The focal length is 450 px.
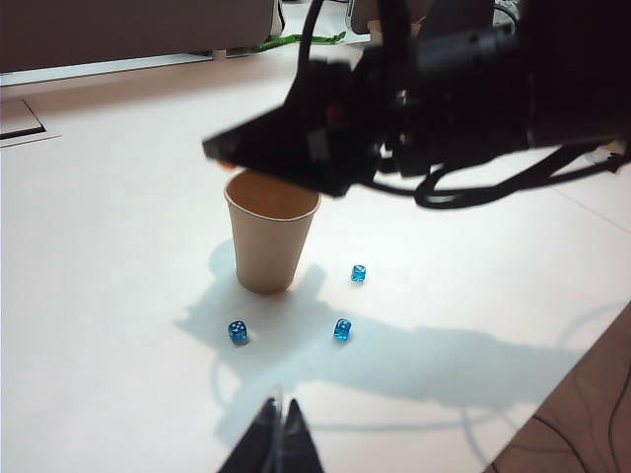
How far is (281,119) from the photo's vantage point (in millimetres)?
211

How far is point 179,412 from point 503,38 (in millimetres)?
288

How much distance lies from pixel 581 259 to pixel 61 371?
1.690 feet

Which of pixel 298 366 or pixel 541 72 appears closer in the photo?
pixel 541 72

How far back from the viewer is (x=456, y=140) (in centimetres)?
18.9

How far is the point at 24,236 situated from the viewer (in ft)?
1.308

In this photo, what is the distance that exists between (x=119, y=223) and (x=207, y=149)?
0.231m

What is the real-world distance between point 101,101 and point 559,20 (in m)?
0.587

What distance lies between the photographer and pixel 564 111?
175 mm

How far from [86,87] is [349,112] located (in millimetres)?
570

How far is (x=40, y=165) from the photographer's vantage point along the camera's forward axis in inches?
18.84

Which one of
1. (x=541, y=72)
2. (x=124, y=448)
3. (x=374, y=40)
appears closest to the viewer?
(x=541, y=72)

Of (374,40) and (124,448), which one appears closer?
(124,448)

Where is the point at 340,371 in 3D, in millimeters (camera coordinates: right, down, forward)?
(13, 104, 347)

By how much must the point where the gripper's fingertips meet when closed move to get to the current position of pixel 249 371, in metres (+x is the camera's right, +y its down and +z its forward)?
(-0.046, 0.062, 0.240)

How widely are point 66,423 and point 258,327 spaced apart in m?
0.144

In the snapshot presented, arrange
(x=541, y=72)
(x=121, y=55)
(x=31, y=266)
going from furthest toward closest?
(x=121, y=55) > (x=31, y=266) > (x=541, y=72)

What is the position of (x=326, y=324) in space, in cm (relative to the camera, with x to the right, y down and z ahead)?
(0.2, 7.4, 38.0)

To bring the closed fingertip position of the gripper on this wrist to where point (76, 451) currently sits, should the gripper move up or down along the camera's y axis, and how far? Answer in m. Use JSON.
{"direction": "down", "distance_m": 0.093}

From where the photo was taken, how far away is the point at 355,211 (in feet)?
1.667

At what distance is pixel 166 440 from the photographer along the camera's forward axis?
288 millimetres

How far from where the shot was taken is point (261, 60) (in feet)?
2.630

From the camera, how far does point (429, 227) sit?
1.670 feet

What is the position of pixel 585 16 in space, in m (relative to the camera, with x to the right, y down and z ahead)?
(0.094, -0.079, 0.160)

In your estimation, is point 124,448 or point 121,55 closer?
point 124,448

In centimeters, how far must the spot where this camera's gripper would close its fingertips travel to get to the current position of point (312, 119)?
13.7

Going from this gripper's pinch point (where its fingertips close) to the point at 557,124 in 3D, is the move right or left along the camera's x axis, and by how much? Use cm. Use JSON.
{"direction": "right", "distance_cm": 10.2}
